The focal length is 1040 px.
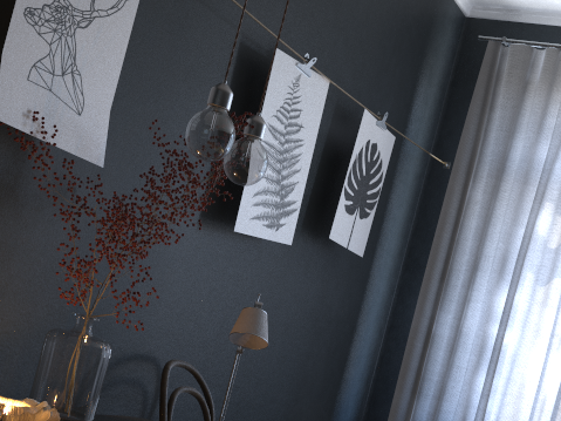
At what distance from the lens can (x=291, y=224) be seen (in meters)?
4.04

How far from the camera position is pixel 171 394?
3371mm

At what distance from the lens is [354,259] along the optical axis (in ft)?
16.0

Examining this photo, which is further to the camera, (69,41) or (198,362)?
(198,362)

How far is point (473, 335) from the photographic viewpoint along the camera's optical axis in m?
5.05

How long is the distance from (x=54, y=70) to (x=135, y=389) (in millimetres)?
1214

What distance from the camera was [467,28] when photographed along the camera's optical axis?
558 cm

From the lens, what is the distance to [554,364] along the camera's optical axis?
4.86 metres

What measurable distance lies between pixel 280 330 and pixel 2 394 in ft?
5.43

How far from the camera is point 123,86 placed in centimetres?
313

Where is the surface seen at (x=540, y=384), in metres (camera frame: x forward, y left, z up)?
(4.84, -1.23, -0.82)

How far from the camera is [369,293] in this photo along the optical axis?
513cm

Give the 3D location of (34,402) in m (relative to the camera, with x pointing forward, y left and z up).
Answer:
(2.55, 0.61, -0.48)

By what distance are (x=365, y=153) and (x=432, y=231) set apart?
1064mm

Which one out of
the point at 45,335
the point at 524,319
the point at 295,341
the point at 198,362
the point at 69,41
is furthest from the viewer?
the point at 524,319

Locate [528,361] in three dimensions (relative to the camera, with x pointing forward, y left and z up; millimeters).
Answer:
(4898, -1182, -718)

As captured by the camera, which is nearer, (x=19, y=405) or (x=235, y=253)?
(x=19, y=405)

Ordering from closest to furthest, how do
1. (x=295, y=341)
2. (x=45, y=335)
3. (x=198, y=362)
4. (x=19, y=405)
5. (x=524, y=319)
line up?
(x=19, y=405) < (x=45, y=335) < (x=198, y=362) < (x=295, y=341) < (x=524, y=319)

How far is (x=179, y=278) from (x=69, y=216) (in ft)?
2.83

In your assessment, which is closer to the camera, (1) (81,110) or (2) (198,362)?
(1) (81,110)

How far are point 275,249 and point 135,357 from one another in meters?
0.94

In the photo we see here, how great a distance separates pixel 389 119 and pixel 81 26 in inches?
94.6

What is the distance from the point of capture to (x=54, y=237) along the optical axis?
9.73 feet
